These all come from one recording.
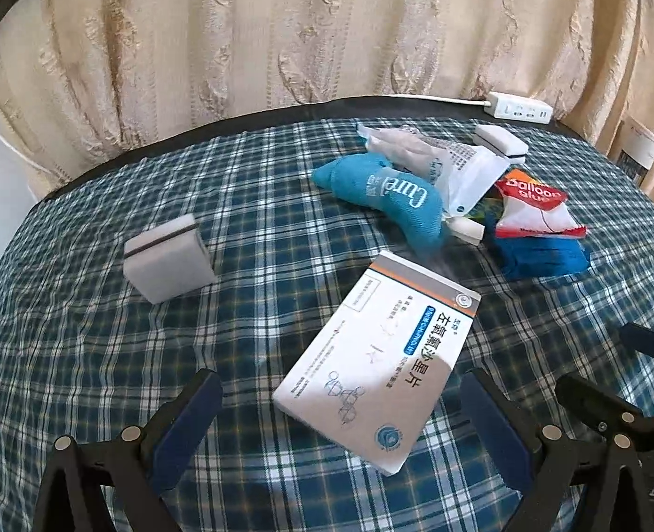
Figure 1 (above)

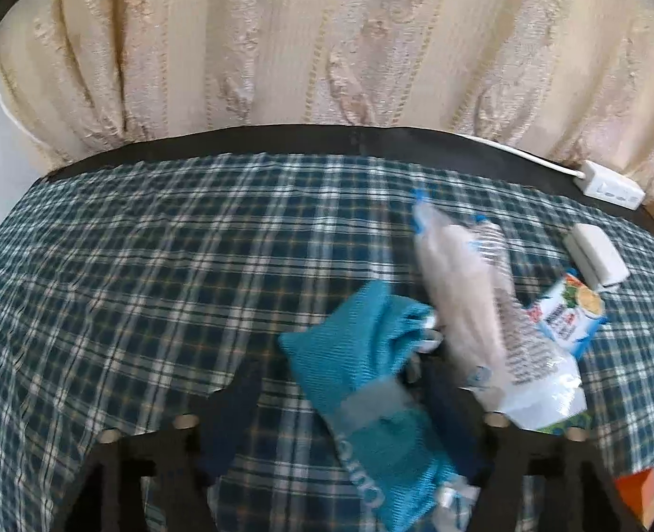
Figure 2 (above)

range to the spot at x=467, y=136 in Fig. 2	11.8 inches.
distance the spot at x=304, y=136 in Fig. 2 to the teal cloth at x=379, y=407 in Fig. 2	11.2 inches.
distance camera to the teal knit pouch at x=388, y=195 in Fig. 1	7.2 inches.
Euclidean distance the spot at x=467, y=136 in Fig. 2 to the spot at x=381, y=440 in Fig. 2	13.4 inches.
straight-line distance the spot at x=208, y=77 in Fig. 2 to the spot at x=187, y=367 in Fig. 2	11.5 inches.
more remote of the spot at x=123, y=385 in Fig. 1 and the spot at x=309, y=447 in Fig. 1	The spot at x=123, y=385 in Fig. 1.
